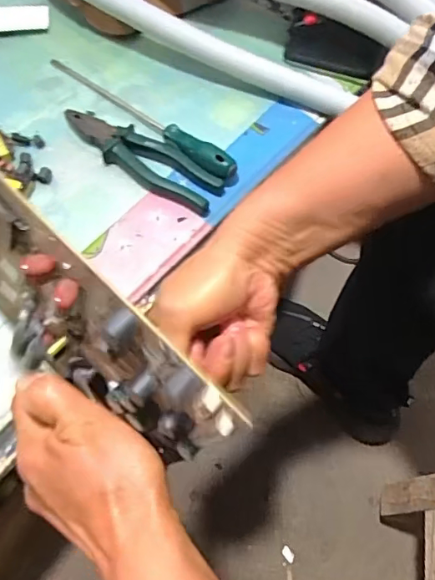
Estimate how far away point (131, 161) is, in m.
0.54
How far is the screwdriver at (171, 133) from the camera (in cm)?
58.4
